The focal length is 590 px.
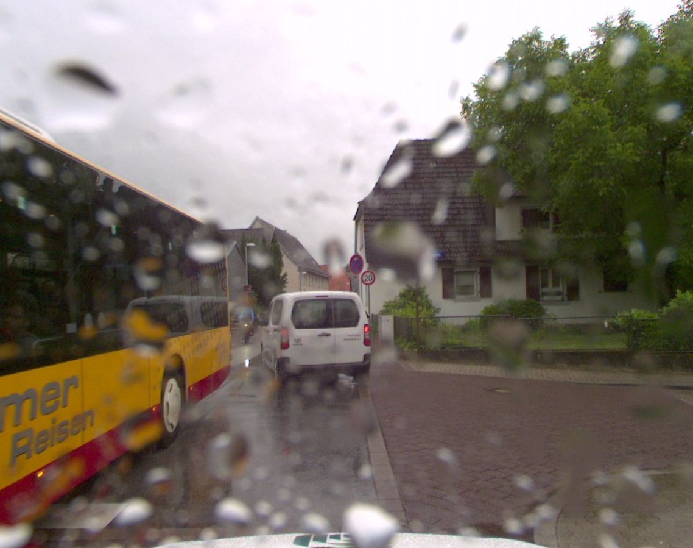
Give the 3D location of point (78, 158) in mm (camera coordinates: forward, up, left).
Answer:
(4510, 861, 2043)

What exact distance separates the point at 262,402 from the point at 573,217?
1613 cm

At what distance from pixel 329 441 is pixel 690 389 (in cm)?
710

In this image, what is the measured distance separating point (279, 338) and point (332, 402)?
4.96ft

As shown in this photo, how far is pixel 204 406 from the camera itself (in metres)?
8.75

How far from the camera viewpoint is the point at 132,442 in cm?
527

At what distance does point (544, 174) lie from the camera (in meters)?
19.8

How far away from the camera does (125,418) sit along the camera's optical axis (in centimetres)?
514

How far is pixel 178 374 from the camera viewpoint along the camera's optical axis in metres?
6.84

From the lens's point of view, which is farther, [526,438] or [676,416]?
[676,416]

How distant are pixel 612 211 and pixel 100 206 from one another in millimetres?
19563

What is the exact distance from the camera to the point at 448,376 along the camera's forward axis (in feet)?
41.1

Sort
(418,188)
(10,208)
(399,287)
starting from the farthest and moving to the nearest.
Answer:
(418,188), (399,287), (10,208)

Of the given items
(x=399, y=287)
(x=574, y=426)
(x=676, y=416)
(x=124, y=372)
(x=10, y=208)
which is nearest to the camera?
(x=124, y=372)

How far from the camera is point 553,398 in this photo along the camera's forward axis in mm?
9756

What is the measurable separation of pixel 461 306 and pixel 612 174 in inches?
359

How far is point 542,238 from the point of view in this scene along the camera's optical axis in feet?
75.4

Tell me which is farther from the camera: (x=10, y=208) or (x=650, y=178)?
(x=650, y=178)

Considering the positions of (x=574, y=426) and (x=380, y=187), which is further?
(x=380, y=187)

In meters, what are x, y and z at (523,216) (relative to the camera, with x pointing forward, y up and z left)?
(25.50, 2.35, -7.52)

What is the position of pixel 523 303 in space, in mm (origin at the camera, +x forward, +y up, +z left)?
(21999, -1105, -6553)

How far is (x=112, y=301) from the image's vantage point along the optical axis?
656 centimetres

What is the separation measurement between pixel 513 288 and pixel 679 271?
602 centimetres
